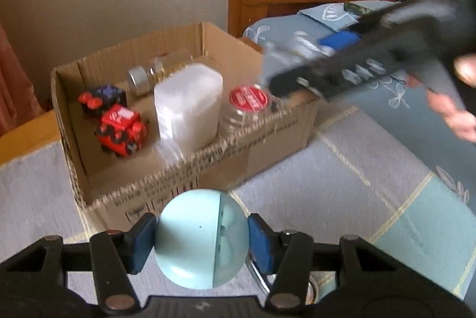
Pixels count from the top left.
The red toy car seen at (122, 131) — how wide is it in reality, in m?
0.051
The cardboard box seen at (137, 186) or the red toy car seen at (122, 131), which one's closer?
cardboard box
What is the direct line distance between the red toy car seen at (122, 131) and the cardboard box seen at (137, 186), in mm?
102
